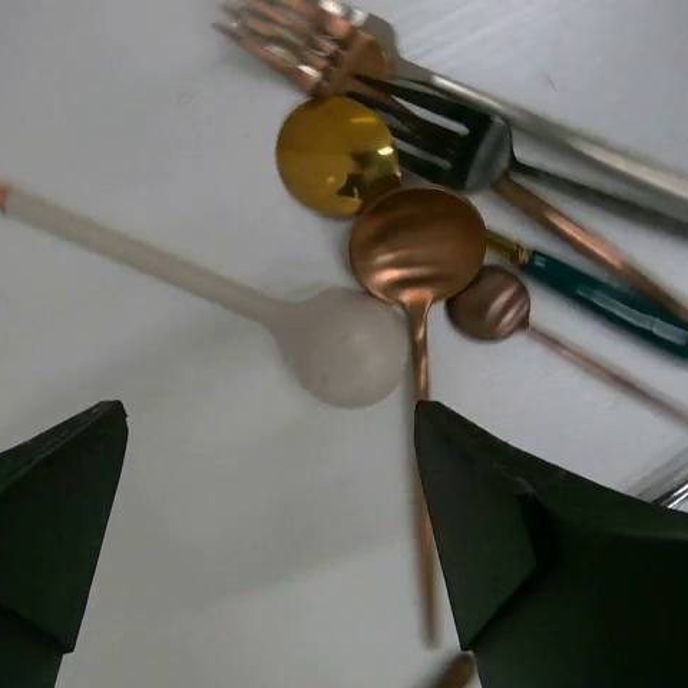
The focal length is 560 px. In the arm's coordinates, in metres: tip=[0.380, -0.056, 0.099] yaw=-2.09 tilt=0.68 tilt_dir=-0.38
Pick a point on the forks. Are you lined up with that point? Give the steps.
Forks: pixel (482, 149)
Where the gripper would land if it went straight down: (293, 351)
Gap right in the picture ≈ 0.065 m
Gap up in the picture ≈ 0.074 m
Picture right, in the arm's axes = (cos(yaw), sin(yaw)) = (cos(-2.09), sin(-2.09)) = (-0.496, -0.868)
Picture up, in the arm's axes = (-sin(yaw), cos(yaw)) = (0.868, -0.496)
Move = gap right × picture right + gap up × picture up = 0.065 × (-0.496, -0.868) + 0.074 × (0.868, -0.496) = (0.032, -0.093) m
New position = tip + move = (0.380, -0.056) + (0.032, -0.093) = (0.412, -0.149) m
Distance to move = √(0.032² + (-0.093)²) = 0.098 m
Lined up (within 0.02 m)? 0.098 ≥ 0.02, so no
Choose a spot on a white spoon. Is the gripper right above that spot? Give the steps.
White spoon: pixel (341, 346)
Where the gripper would land if it went straight down: (293, 351)
Gap right in the picture ≈ 0.019 m
Gap up in the picture ≈ 0.004 m
Picture right, in the arm's axes = (cos(yaw), sin(yaw)) = (cos(-2.09), sin(-2.09)) = (-0.496, -0.868)
Picture up, in the arm's axes = (-sin(yaw), cos(yaw)) = (0.868, -0.496)
Move = gap right × picture right + gap up × picture up = 0.019 × (-0.496, -0.868) + 0.004 × (0.868, -0.496) = (-0.006, -0.018) m
New position = tip + move = (0.380, -0.056) + (-0.006, -0.018) = (0.374, -0.074) m
Distance to move = √((-0.006)² + (-0.018)²) = 0.019 m
Lined up (within 0.02 m)? 0.019 < 0.02, so yes
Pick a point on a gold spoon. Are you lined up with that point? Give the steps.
Gold spoon: pixel (337, 154)
Where the gripper would land if it went straight down: (293, 351)
Gap right in the picture ≈ 0.016 m
Gap up in the picture ≈ 0.074 m
Picture right, in the arm's axes = (cos(yaw), sin(yaw)) = (cos(-2.09), sin(-2.09)) = (-0.496, -0.868)
Picture up, in the arm's axes = (-sin(yaw), cos(yaw)) = (0.868, -0.496)
Move = gap right × picture right + gap up × picture up = 0.016 × (-0.496, -0.868) + 0.074 × (0.868, -0.496) = (0.056, -0.051) m
New position = tip + move = (0.380, -0.056) + (0.056, -0.051) = (0.436, -0.107) m
Distance to move = √(0.056² + (-0.051)²) = 0.076 m
Lined up (within 0.02 m)? 0.076 ≥ 0.02, so no
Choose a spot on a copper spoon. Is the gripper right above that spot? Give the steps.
Copper spoon: pixel (416, 242)
Where the gripper would land if it went straight down: (293, 351)
Gap right in the picture ≈ 0.045 m
Gap up in the picture ≈ 0.043 m
Picture right, in the arm's axes = (cos(yaw), sin(yaw)) = (cos(-2.09), sin(-2.09)) = (-0.496, -0.868)
Picture up, in the arm's axes = (-sin(yaw), cos(yaw)) = (0.868, -0.496)
Move = gap right × picture right + gap up × picture up = 0.045 × (-0.496, -0.868) + 0.043 × (0.868, -0.496) = (0.015, -0.060) m
New position = tip + move = (0.380, -0.056) + (0.015, -0.060) = (0.395, -0.116) m
Distance to move = √(0.015² + (-0.060)²) = 0.062 m
Lined up (within 0.02 m)? 0.062 ≥ 0.02, so no
